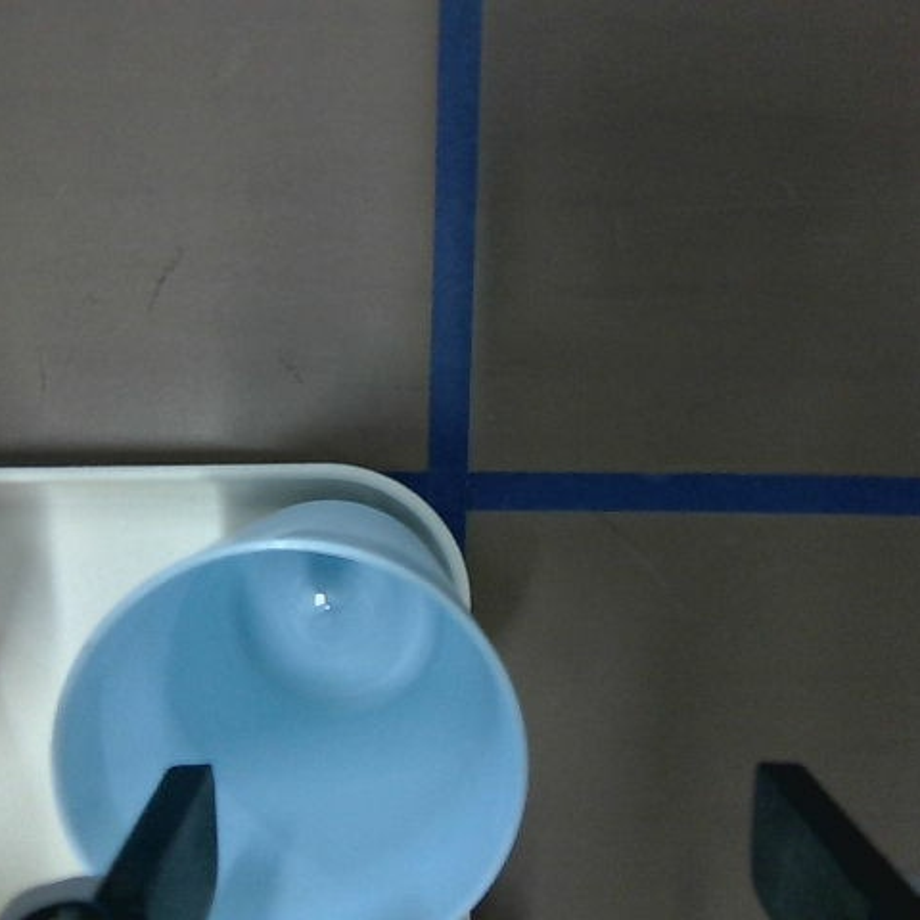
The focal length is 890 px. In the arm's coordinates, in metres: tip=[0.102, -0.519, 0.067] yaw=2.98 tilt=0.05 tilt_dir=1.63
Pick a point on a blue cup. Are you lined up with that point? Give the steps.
Blue cup: at (311, 660)
Where the gripper would land: (493, 781)
Error right in the picture ≈ -0.040 m
Error up in the picture ≈ -0.001 m
Picture right, in the arm's axes = (cos(yaw), sin(yaw)) = (cos(2.98), sin(2.98)) = (-0.987, 0.161)
Picture up, in the arm's axes = (-sin(yaw), cos(yaw)) = (-0.161, -0.987)
Move = error right × picture right + error up × picture up = -0.040 × (-0.987, 0.161) + (-0.001) × (-0.161, -0.987) = (0.040, -0.005) m
New position = tip + move = (0.102, -0.519) + (0.040, -0.005) = (0.142, -0.524) m
Length of the move = √(0.040² + (-0.005)²) = 0.040 m
Lined up (within 0.02 m)? 0.040 ≥ 0.02, so no
